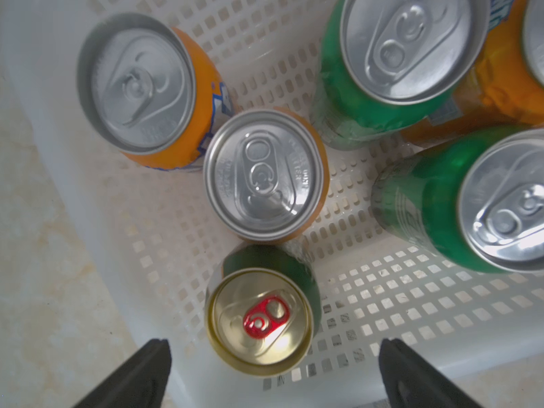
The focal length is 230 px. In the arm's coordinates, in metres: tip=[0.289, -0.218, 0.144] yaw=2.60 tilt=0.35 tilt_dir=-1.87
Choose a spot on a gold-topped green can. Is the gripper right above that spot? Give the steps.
Gold-topped green can: at (258, 321)
Where the gripper would land: (268, 319)
Error right in the image ≈ -0.005 m
Error up in the image ≈ -0.002 m
Image right, in the arm's axes = (cos(yaw), sin(yaw)) = (cos(2.60), sin(2.60)) = (-0.857, 0.516)
Image up, in the arm's axes = (-sin(yaw), cos(yaw)) = (-0.516, -0.857)
Move = error right * image right + error up * image up = -0.005 * (-0.857, 0.516) + (-0.002) * (-0.516, -0.857) = (0.005, -0.001) m
Goal = tip + move = (0.289, -0.218) + (0.005, -0.001) = (0.294, -0.219) m
Distance to move = sqrt(0.005^2 + (-0.001)^2) = 0.005 m
Lined up (within 0.02 m)? 0.005 < 0.02, so yes
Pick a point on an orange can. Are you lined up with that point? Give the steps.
Orange can: at (266, 173)
Where the gripper would land: (268, 319)
Error right in the image ≈ -0.001 m
Error up in the image ≈ 0.065 m
Image right, in the arm's axes = (cos(yaw), sin(yaw)) = (cos(2.60), sin(2.60)) = (-0.857, 0.516)
Image up, in the arm's axes = (-sin(yaw), cos(yaw)) = (-0.516, -0.857)
Move = error right * image right + error up * image up = -0.001 * (-0.857, 0.516) + 0.065 * (-0.516, -0.857) = (-0.033, -0.056) m
Goal = tip + move = (0.289, -0.218) + (-0.033, -0.056) = (0.256, -0.274) m
Distance to move = sqrt((-0.033)^2 + (-0.056)^2) = 0.065 m
Lined up (within 0.02 m)? 0.065 >= 0.02, so no
